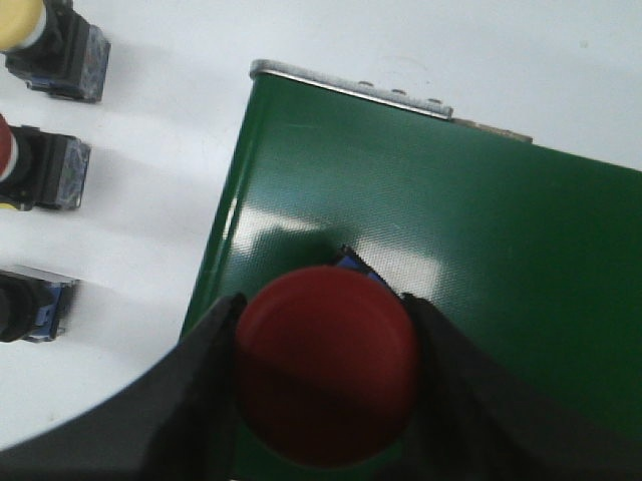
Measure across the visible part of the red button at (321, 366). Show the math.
Real size ≈ 3.5 cm
Edge pixels: (235, 366), (417, 366)
Size in pixels = 417 - 235 = 182 px
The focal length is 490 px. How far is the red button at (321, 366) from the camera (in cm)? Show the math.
Distance from the camera = focal length × real size / size in pixels = 490 × 3.5 / 182 = 9.4 cm
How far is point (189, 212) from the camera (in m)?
0.256
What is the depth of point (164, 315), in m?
0.252
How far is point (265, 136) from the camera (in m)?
0.189
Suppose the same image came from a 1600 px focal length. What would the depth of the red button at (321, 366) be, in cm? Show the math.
Distance from the camera = focal length × real size / size in pixels = 1600 × 3.5 / 182 = 30.8 cm
